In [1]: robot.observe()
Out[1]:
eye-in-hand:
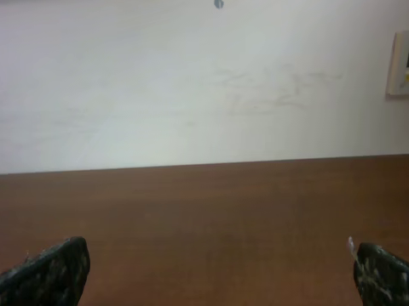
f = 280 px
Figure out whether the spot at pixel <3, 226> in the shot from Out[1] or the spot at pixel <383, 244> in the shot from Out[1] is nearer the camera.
The spot at pixel <383, 244> in the shot from Out[1]

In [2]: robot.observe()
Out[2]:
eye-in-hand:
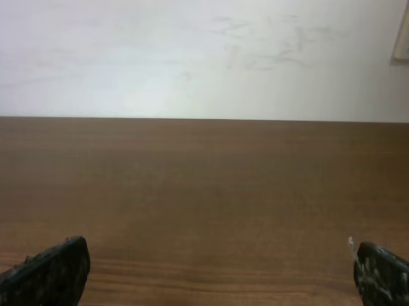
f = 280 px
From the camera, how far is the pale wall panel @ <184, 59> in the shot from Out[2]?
57 cm

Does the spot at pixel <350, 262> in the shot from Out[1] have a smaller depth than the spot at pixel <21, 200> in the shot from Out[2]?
Yep

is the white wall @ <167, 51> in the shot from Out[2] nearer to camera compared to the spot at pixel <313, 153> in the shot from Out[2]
Nope

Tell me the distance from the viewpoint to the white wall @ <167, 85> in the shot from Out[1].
60 cm

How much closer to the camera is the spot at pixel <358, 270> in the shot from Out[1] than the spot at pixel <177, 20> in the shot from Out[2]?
45 cm

